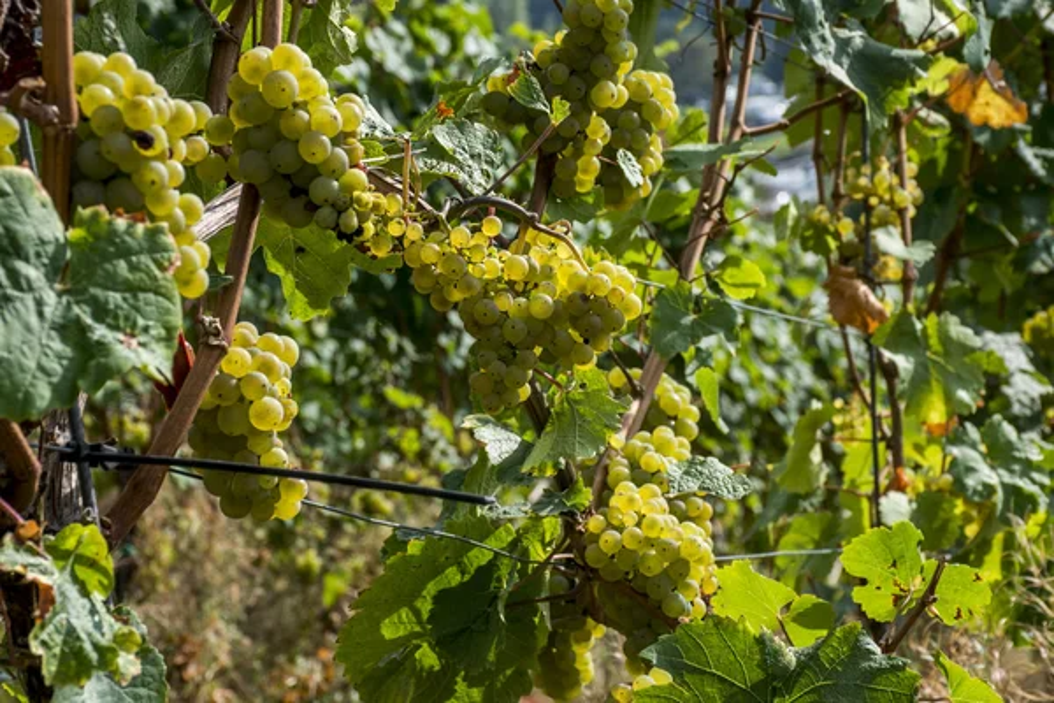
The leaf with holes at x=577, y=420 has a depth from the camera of 1073 millimetres.
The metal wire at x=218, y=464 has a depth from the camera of 880 millimetres.
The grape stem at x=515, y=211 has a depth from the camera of 1027 millimetres.
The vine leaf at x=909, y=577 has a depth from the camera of 1062 millimetres.
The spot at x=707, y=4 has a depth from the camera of 1416 millimetres.
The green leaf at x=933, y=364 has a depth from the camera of 1597 millimetres.
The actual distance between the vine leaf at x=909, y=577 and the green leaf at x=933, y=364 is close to 563 millimetres.
